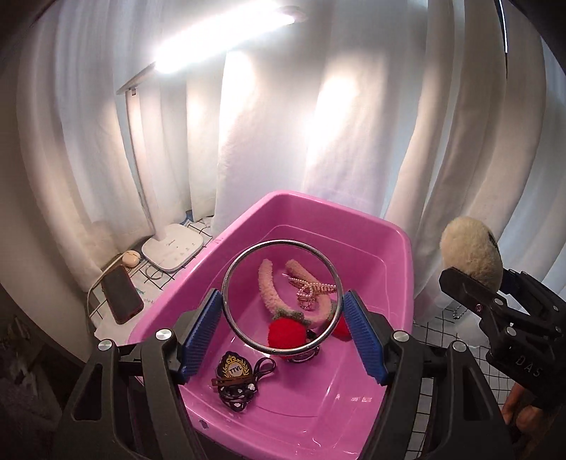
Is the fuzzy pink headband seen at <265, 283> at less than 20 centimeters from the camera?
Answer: nope
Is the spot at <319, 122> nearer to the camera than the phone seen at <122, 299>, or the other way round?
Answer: the spot at <319, 122>
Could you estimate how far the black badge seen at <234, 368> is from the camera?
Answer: 29.6 centimeters
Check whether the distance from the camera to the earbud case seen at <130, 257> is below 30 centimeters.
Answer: nope
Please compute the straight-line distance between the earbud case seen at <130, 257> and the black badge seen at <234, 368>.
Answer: 37.3 centimeters
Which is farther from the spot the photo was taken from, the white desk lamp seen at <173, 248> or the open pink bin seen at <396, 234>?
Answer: the white desk lamp
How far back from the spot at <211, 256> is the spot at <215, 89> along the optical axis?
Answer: 10.3 centimeters
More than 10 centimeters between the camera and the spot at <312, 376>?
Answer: yep
